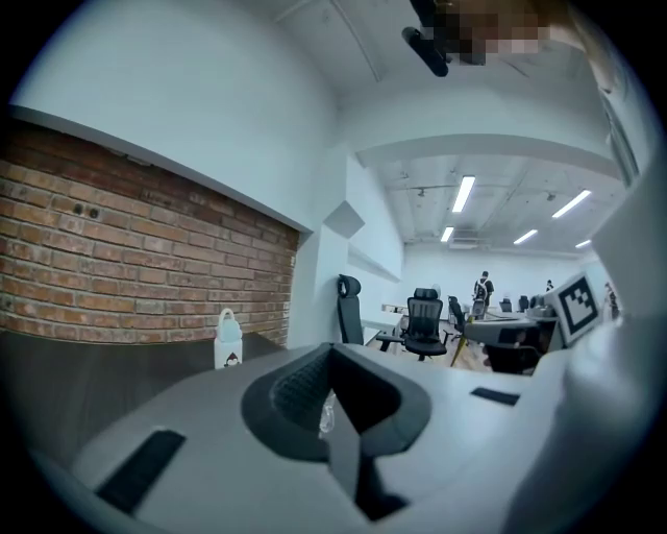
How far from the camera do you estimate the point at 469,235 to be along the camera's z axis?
410.5 centimetres

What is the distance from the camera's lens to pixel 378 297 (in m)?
3.056

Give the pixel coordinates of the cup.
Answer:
(326, 415)

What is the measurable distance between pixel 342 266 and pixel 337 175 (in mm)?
670

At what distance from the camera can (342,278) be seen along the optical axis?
112.1 centimetres

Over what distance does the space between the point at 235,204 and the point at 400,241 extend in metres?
4.531

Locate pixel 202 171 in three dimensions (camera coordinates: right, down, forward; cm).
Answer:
(-47.3, -35.1, 42.4)

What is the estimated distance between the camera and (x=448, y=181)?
237.3 centimetres

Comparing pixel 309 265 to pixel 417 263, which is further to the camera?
pixel 417 263

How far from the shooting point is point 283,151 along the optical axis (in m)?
0.745

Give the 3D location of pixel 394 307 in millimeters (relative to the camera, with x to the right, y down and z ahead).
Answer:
(1500, 964, 3597)

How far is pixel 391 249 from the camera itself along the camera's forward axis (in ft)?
10.582

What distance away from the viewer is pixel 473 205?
2.934 metres

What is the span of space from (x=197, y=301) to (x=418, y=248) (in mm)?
5746

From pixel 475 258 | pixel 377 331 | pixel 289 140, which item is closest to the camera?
pixel 289 140

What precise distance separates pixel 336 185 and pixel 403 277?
4.826 meters

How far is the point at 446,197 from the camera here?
2.930 metres

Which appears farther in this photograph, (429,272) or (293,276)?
(429,272)
